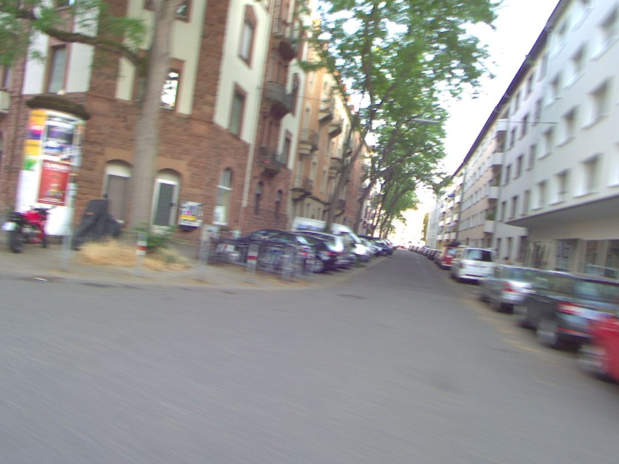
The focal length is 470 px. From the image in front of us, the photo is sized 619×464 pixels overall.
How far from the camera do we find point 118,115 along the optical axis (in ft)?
65.3

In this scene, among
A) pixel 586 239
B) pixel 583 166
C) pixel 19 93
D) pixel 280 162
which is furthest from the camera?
pixel 280 162

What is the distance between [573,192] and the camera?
19221 millimetres

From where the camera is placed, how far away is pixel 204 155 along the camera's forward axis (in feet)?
69.8

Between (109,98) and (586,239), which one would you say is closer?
(586,239)

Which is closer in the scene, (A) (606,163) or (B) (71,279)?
(B) (71,279)

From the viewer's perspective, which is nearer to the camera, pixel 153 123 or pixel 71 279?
pixel 71 279

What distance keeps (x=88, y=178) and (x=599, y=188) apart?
1960 centimetres

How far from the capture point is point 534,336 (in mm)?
10034

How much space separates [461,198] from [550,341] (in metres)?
64.5

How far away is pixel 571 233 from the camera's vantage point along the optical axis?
63.2 feet

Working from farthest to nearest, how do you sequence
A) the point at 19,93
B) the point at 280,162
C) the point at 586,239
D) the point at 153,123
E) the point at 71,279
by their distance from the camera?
the point at 280,162 > the point at 19,93 > the point at 586,239 > the point at 153,123 > the point at 71,279

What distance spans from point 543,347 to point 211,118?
16.7 metres

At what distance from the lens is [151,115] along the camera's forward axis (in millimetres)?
13085

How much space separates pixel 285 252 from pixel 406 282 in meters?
6.90

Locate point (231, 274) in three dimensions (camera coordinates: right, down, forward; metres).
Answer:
(-2.31, 1.23, 14.20)

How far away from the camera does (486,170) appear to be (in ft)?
159

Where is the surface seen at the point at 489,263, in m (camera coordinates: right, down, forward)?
(9.40, 1.56, 24.09)

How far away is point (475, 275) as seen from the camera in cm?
2414

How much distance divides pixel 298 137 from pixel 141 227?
23.8 metres

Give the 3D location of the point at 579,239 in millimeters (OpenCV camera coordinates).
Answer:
(10978, 281, 18653)

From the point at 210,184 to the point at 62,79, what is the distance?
7448 millimetres

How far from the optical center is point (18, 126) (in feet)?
73.2
